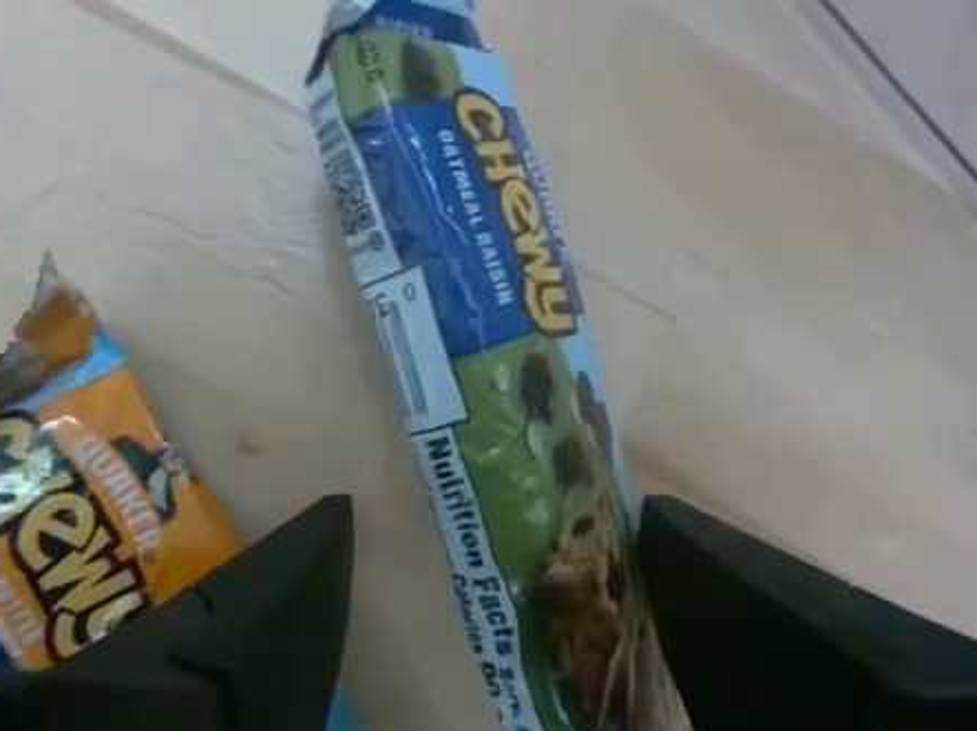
1. From the wrist cam's point of view, where is the blue-and-green bar located at (494, 420) relative to the gripper's aim, horizontally and vertically? [m] Reply in plain English.
0.003 m left and 0.025 m up in the gripper's own frame.
2. how much do we shift the wrist sideways to center the fingers on the orange bar located at (54, 520)
[m] Reply in plain English.
My estimate is 0.058 m left.
3. Which one, up or down in the camera frame, makes the tool point straight at the orange bar located at (54, 520)? Reply in plain English.
The gripper should go up.
